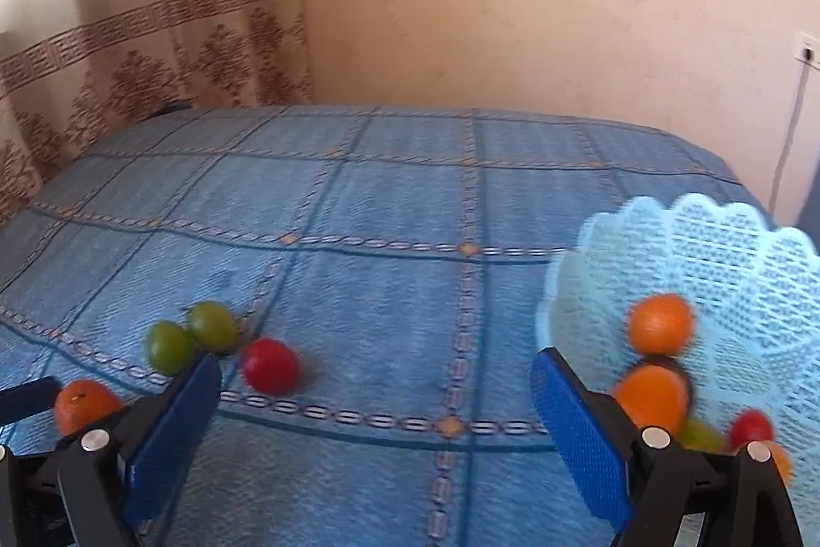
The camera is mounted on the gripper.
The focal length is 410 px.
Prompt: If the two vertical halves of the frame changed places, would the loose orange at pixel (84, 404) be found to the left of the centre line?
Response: No

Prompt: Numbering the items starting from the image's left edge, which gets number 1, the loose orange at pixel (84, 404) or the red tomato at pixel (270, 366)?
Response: The loose orange

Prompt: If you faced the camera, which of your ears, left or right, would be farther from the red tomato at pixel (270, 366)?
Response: Left

